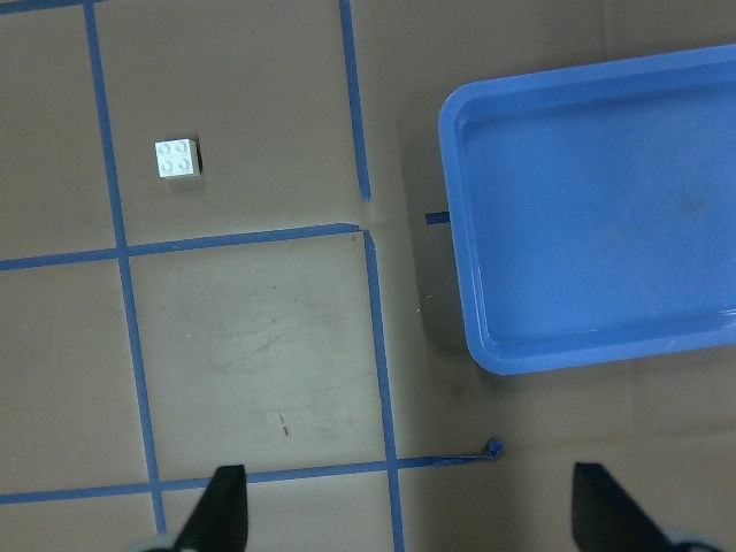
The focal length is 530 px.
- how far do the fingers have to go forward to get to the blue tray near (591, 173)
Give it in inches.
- The gripper's remaining advance to be level with the blue tray near (591, 173) is 14.3 inches.
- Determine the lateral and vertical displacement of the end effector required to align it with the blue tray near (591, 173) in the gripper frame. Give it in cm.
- The in-plane displacement from the gripper axis to the blue tray near (591, 173) amounts to 19.5 centimeters to the right and 11.7 centimeters up.
